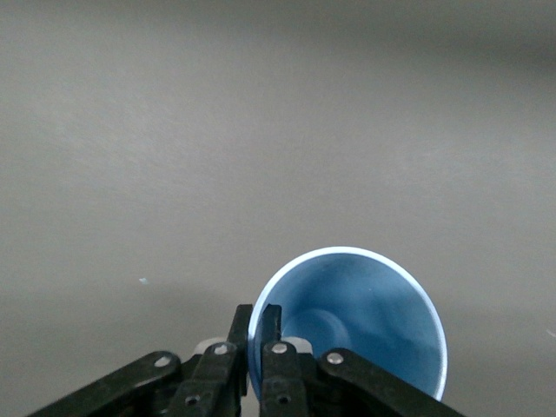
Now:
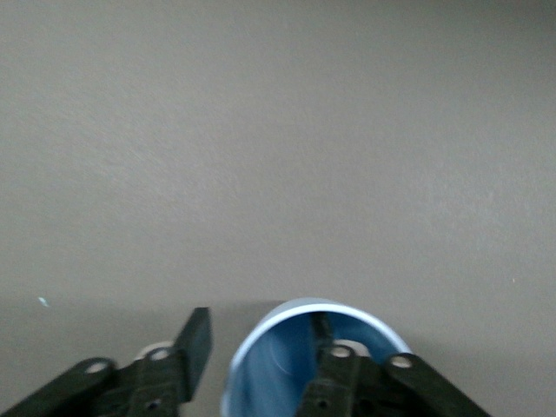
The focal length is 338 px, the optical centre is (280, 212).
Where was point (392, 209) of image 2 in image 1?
[371, 202]
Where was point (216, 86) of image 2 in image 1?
[244, 123]
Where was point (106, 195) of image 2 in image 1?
[174, 207]
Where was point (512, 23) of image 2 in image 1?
[449, 63]
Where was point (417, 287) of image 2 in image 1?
[389, 253]
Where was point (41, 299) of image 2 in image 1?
[139, 281]
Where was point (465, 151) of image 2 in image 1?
[418, 158]
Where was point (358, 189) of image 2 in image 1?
[347, 190]
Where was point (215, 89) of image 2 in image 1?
[243, 125]
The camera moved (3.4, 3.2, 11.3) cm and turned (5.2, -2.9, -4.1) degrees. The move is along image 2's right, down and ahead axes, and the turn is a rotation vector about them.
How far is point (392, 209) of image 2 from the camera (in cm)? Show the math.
Match in image 1: (371, 202)
Lens distortion: small
Without the rotation = (371, 202) rotated by (-5.2, 2.9, 4.1) degrees = (389, 240)
Shift in y = 240 - 209 = 31 px
Pixels from centre = 240 - 212 = 28 px
Depth = (focal length × move down - pixels from centre × move ahead) / shift = (338 × 3.2 - 28 × 11.3) / 31 = (1081.6 - 316.4) / 31 = 765.2 / 31 = 24.7 cm
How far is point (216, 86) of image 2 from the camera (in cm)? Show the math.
Match in image 1: (244, 123)
Lens distortion: small
Without the rotation = (244, 123) rotated by (-5.2, 2.9, 4.1) degrees = (267, 154)
Shift in y = 154 - 86 = 68 px
Pixels from centre = 154 - 212 = -58 px
Depth = (focal length × move down - pixels from centre × move ahead) / shift = (338 × 3.2 - (-58) × 11.3) / 68 = (1081.6 - (-655.4)) / 68 = 1737 / 68 = 25.5 cm
